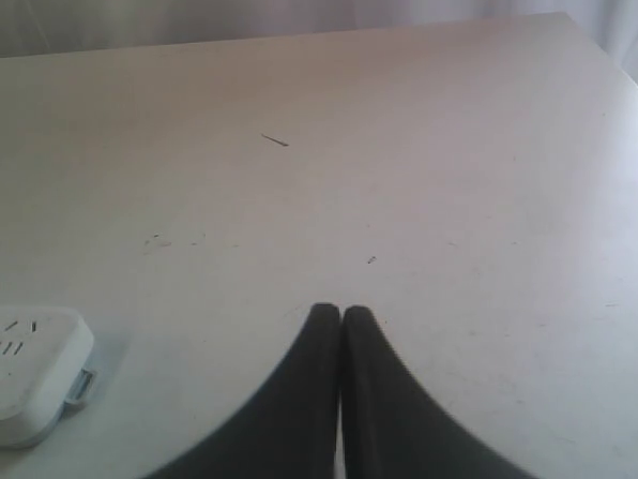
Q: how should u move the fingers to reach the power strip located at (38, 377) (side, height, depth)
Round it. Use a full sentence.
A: In gripper coordinates, the offset from the fingertips to the power strip located at (38, 377) is 14 cm left, 9 cm down and 10 cm forward.
